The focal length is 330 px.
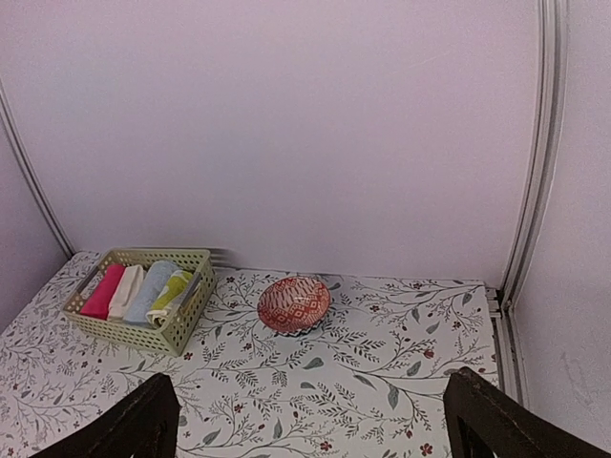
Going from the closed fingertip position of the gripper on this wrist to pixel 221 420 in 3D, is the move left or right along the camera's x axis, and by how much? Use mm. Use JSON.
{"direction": "left", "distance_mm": 124}

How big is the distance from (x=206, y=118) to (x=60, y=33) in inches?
16.00

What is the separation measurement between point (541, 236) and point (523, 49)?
10.74 inches

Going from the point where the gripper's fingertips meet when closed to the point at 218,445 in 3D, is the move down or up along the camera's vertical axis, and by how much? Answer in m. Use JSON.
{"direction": "down", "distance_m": 0.245}

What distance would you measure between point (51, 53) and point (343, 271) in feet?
2.568

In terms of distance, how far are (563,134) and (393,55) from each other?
249mm

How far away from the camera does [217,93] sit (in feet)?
1.530

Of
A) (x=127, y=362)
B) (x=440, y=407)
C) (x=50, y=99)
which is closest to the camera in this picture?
(x=440, y=407)

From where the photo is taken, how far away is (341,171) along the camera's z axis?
0.492m

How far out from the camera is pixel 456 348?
1.423 feet

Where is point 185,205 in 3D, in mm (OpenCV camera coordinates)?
(-242, -42, 618)

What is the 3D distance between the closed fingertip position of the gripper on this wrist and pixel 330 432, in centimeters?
34.8

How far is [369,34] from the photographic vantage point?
1.195ft

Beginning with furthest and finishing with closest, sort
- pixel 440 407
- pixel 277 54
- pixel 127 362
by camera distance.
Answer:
pixel 127 362 > pixel 277 54 > pixel 440 407

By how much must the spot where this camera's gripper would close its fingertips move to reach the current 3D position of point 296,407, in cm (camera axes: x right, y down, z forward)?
(-1.6, 19.8, 31.0)

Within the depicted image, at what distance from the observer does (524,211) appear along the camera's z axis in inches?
16.83

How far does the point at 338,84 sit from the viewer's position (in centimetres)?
41.5

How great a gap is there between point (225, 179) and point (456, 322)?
461 mm

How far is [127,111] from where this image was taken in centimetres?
52.5

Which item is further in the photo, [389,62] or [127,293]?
[127,293]

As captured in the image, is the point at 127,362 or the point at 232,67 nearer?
the point at 232,67

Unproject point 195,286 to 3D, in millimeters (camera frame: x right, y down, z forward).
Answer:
(-195, 105, 539)

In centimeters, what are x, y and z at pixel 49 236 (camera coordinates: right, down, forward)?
(-81.0, 3.0, 80.1)

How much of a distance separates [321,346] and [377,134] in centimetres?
33.3

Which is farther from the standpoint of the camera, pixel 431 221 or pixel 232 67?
pixel 431 221

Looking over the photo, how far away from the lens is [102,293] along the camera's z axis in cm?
57.3

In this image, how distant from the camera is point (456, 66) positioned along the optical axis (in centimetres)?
35.5
